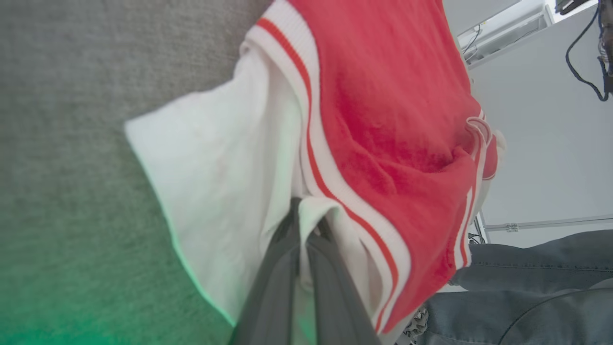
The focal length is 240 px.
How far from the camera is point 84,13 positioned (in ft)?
0.177

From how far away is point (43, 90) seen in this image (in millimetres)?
49
